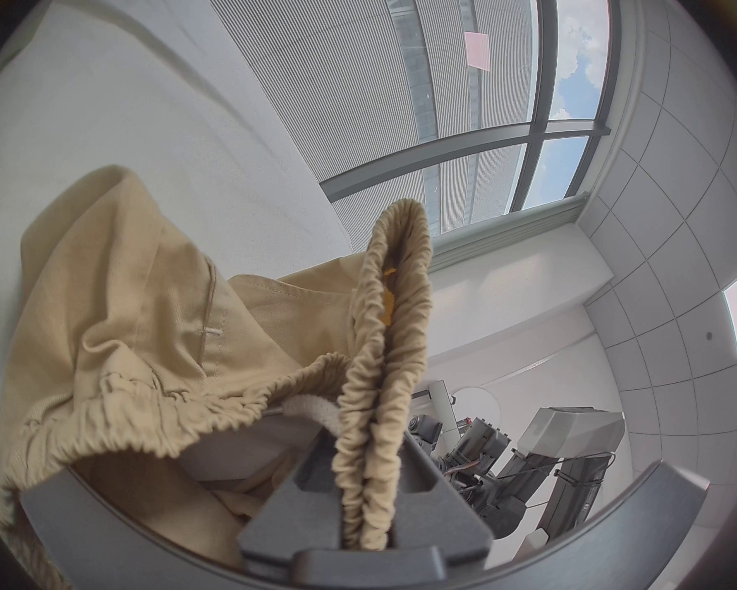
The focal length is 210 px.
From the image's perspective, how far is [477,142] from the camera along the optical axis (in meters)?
1.100

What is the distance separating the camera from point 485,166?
1.321 meters

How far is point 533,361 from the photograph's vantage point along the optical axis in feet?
6.945

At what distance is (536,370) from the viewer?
207.6 cm

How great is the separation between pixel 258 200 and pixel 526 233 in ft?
7.901

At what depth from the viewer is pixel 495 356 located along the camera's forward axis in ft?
7.364

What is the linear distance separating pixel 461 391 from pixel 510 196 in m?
2.100

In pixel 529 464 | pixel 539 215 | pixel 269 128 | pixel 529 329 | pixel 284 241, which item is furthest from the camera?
pixel 529 329

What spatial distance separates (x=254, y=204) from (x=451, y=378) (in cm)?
252.3

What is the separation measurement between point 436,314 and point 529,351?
1.405m

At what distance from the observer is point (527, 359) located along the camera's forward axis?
2.143 meters

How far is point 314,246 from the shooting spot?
2.061ft

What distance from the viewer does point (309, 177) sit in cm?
85.5

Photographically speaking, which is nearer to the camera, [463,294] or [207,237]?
[207,237]

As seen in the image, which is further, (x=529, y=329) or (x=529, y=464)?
(x=529, y=329)

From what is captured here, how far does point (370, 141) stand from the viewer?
1.097 m

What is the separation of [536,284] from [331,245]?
2.024 meters

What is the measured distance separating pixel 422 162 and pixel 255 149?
1.063 metres

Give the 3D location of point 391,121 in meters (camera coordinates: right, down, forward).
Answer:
(0.137, -0.974, 1.011)

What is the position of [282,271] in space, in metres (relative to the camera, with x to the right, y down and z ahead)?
(-0.158, -0.045, 0.377)

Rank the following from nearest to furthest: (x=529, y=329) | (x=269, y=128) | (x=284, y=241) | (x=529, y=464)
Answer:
(x=529, y=464), (x=284, y=241), (x=269, y=128), (x=529, y=329)

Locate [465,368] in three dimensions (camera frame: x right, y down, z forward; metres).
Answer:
(1.123, 0.838, 2.282)

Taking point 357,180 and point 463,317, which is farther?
point 463,317
